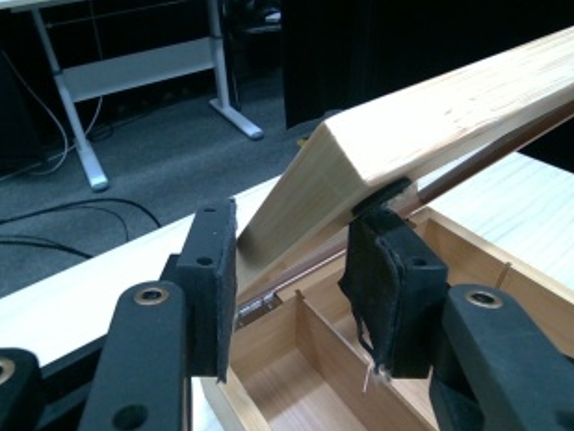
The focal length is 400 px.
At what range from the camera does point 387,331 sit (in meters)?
0.081

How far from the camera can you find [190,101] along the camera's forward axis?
2.355 m

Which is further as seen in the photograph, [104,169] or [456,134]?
[104,169]

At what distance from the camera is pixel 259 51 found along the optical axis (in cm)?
254.4

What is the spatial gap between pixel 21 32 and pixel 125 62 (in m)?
0.423

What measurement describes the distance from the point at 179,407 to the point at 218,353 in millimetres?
32

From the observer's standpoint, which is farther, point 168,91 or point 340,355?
point 168,91

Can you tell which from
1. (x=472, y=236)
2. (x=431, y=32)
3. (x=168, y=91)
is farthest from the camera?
(x=168, y=91)

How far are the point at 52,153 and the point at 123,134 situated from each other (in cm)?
35.1

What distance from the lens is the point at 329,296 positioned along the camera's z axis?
31.2 centimetres

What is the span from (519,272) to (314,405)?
173 millimetres

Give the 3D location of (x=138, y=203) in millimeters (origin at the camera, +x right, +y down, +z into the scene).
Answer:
(-596, -48, 1575)

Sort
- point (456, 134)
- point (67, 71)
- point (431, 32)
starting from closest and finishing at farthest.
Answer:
point (456, 134)
point (431, 32)
point (67, 71)

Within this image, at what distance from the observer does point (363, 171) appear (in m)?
0.067

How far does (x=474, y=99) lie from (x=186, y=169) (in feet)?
5.798

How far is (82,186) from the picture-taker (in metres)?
1.671

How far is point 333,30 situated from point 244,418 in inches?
66.08

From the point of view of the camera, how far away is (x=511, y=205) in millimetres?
475

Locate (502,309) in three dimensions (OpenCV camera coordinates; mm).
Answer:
(36, 16, 71)

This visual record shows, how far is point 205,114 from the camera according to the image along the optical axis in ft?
7.258

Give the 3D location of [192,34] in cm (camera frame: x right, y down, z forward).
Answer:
(-47.3, -90.1, 196.8)

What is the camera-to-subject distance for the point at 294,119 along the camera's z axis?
192.4 centimetres

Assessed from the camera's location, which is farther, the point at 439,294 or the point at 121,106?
the point at 121,106
